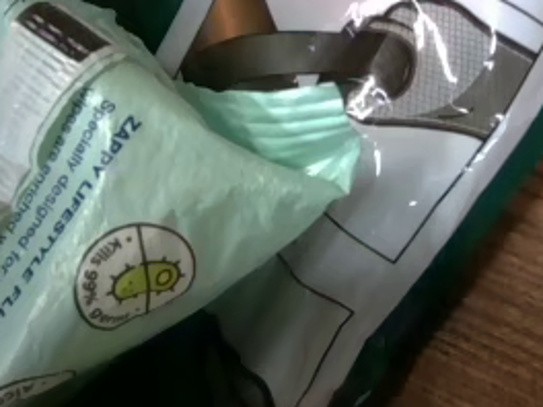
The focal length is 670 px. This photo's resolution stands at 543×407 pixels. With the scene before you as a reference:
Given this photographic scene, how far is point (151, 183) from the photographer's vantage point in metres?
0.07

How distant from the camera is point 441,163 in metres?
0.09

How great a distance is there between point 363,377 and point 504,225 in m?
0.03

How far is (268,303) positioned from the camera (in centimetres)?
9.6

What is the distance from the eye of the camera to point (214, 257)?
7.7cm

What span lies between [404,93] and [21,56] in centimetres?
4.8

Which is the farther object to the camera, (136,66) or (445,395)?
(445,395)

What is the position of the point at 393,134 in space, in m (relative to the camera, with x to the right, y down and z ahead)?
(0.017, -0.010, 0.091)

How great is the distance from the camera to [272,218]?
0.253 ft

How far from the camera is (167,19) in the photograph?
0.11 m

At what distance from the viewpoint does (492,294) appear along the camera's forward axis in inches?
3.97

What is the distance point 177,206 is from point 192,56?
44 mm

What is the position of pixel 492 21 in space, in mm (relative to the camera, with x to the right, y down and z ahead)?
(30, -25, 86)

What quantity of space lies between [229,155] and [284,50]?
33mm

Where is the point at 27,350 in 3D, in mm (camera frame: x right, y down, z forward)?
(-24, 15, 73)

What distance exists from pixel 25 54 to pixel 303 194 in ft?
0.12

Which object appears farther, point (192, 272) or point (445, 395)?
point (445, 395)

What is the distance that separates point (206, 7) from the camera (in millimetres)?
107

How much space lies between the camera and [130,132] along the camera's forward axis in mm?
73

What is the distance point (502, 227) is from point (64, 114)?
6.4cm

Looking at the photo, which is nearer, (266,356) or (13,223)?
(13,223)
